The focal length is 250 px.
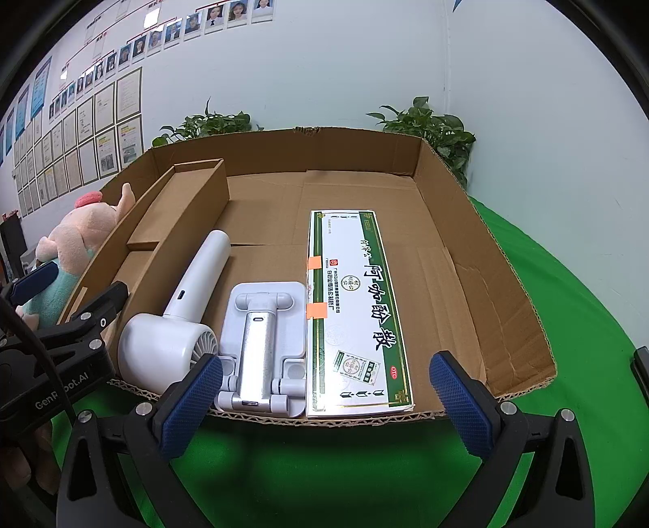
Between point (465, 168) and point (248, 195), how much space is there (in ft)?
2.983

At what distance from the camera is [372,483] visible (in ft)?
0.367

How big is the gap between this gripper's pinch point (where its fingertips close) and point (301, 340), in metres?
0.043

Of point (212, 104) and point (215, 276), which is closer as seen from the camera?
point (215, 276)

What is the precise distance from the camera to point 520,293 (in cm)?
13.4

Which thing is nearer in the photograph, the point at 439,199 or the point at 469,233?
the point at 469,233

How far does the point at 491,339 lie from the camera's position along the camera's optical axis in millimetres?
161

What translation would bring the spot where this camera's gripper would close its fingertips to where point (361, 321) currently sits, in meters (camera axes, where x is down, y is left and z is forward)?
(-0.010, -0.022, 0.024)

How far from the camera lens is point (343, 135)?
313 millimetres

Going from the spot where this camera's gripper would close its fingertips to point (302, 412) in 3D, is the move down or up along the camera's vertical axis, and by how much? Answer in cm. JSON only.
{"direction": "down", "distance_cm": 4.5}

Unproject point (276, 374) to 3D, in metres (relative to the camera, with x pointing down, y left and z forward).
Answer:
(0.061, 0.031, 0.149)

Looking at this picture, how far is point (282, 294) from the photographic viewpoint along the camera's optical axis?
0.185 meters

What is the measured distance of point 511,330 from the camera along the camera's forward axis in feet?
0.455

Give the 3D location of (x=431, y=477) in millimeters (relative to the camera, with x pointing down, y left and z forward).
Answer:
(127, -69, 110)

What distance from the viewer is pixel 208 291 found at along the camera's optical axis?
185 mm

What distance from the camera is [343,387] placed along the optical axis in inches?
5.01

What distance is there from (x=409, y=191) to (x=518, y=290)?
0.232 metres

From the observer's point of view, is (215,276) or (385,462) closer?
(385,462)

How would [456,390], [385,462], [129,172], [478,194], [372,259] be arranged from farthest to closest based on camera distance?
[478,194], [129,172], [372,259], [385,462], [456,390]

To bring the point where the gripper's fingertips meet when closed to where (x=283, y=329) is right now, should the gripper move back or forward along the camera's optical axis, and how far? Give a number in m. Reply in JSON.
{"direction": "forward", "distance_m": 0.043}

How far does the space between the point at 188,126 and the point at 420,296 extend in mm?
1181

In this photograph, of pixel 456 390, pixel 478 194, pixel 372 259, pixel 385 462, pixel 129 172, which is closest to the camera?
pixel 456 390

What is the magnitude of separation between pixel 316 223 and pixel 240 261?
85 mm

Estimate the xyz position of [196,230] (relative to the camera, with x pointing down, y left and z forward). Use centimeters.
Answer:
(-4.9, 13.0, 22.8)

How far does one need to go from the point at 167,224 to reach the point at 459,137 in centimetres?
98.9

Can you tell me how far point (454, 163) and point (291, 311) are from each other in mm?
923

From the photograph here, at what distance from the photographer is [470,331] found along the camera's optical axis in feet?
0.601
